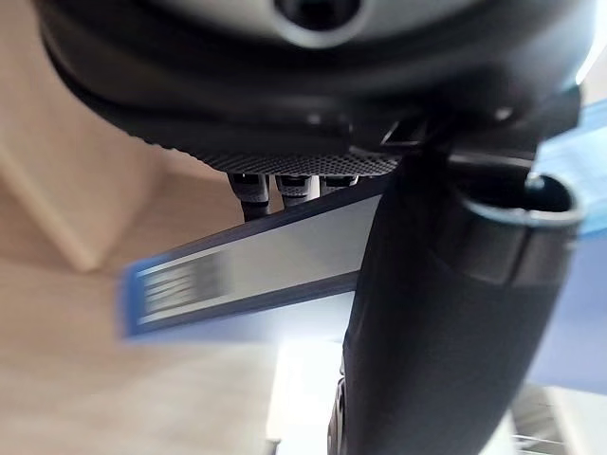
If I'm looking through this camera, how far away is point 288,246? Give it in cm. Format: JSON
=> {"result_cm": 9.5}
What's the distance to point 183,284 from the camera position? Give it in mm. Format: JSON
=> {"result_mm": 102}
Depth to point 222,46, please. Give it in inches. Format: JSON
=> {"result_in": 1.6}
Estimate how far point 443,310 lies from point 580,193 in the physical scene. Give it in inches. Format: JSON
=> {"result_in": 3.9}
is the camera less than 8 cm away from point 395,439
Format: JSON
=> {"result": true}
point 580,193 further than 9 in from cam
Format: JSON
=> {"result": false}
